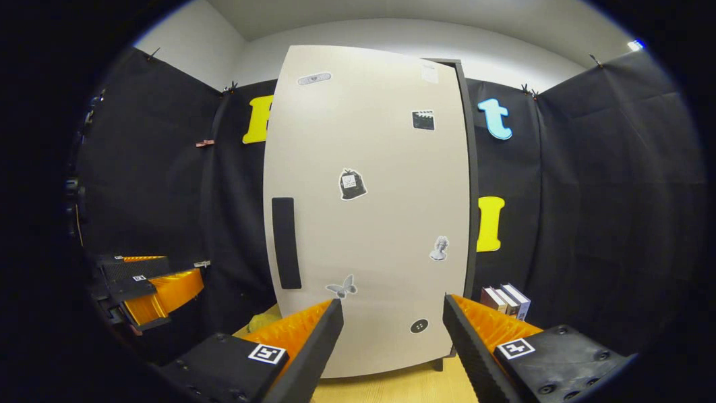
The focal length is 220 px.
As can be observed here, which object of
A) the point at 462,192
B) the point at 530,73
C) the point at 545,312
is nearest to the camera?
the point at 462,192

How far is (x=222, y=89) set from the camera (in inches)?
41.10

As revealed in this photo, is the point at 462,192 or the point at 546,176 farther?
the point at 546,176

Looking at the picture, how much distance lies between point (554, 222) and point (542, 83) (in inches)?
51.34

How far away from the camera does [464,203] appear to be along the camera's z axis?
379mm

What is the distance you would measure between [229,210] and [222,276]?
47.3 centimetres

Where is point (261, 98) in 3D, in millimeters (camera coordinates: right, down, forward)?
(-632, -730, 1135)

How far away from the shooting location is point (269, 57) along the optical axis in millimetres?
1058

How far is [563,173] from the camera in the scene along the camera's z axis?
74.4 centimetres

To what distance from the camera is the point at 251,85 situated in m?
1.113

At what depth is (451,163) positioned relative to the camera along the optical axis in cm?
37.1

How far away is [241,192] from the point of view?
1158 mm

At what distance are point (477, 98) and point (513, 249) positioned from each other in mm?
1238

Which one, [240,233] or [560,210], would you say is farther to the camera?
[240,233]

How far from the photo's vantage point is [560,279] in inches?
27.13

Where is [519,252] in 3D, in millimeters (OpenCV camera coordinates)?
(995, 369, 1042)

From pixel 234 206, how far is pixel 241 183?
156mm

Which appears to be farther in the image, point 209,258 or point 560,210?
point 209,258

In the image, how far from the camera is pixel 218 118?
110.0 cm

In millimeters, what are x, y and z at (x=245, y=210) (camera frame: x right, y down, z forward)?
(-664, 60, 1155)

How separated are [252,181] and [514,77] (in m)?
2.094

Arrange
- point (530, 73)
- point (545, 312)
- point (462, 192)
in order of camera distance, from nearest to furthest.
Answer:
1. point (462, 192)
2. point (545, 312)
3. point (530, 73)

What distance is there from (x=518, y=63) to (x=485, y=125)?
0.833 meters
